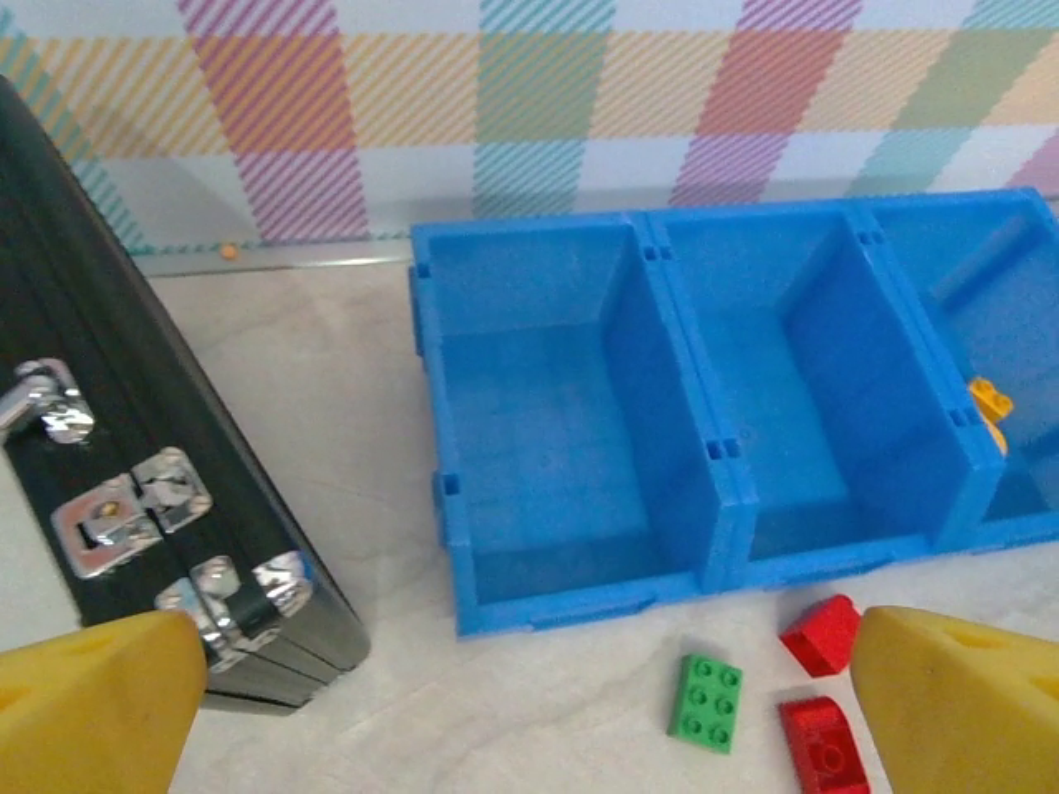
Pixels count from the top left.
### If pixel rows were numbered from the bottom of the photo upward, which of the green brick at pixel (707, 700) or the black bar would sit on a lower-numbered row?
the green brick

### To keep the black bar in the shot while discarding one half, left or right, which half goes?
right

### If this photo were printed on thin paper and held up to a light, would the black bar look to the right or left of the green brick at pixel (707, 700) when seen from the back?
right

